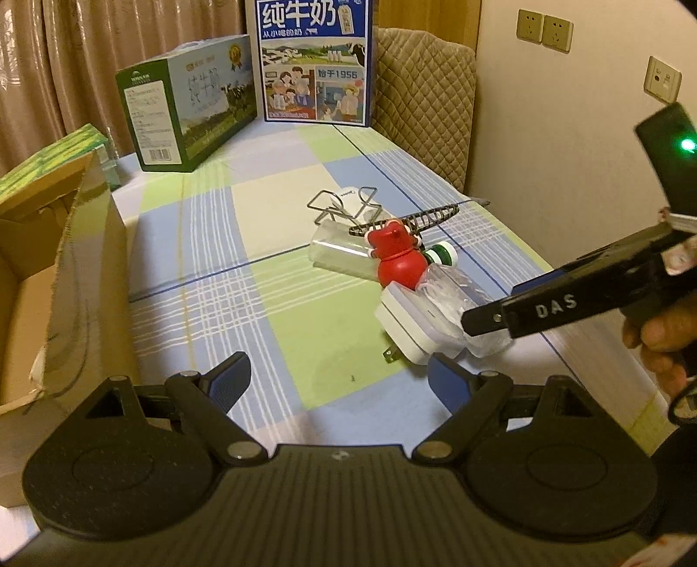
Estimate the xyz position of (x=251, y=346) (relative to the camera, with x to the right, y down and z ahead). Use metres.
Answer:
(-0.076, 0.058, 0.264)

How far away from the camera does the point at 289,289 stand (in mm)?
310

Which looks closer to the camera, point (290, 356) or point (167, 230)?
point (290, 356)

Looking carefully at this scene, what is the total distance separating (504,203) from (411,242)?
786mm

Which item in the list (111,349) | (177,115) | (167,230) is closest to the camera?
(111,349)

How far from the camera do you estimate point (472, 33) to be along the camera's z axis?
68.9cm

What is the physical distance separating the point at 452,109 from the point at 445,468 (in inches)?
35.61

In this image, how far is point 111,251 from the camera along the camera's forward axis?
0.279m

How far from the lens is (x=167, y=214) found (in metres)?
0.398

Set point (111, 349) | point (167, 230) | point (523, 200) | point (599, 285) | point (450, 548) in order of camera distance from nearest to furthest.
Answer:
point (450, 548) < point (599, 285) < point (111, 349) < point (167, 230) < point (523, 200)

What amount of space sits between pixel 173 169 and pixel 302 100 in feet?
0.943

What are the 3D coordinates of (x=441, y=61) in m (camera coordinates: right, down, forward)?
(0.255, -0.546, 0.665)

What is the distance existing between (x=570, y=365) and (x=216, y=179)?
51.7 centimetres

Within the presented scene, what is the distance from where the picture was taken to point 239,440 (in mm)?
63

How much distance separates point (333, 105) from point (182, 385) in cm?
61.6

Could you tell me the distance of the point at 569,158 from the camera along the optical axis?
636 mm

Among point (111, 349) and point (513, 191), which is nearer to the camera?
point (111, 349)

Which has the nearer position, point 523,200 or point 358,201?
point 358,201

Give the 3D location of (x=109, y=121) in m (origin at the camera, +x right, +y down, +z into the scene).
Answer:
(-1.009, -0.680, 1.027)

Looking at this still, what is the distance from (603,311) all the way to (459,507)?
120 millimetres

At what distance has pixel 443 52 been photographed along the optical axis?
0.649m

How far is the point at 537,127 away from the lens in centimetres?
68.6

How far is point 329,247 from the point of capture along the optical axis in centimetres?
31.3
